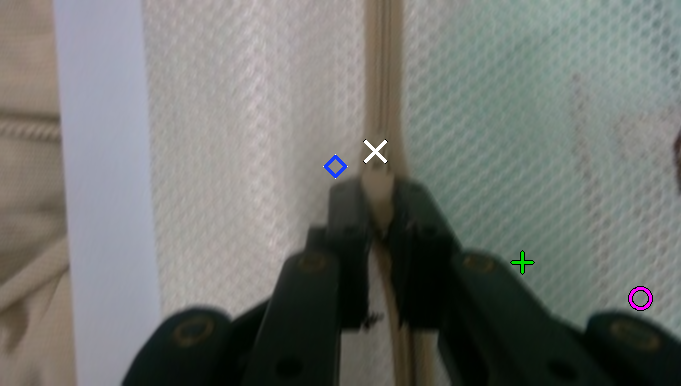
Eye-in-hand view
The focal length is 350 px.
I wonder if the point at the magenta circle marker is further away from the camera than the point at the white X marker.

Yep

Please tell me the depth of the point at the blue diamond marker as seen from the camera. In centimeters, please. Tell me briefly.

11.8 centimeters, roughly.

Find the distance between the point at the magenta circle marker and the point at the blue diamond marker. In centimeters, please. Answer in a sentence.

My estimate is 11.7 centimeters.

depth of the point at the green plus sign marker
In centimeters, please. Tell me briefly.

Somewhere near 12.0 centimeters.

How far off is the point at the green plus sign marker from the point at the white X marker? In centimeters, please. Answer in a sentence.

I get 6.7 centimeters.

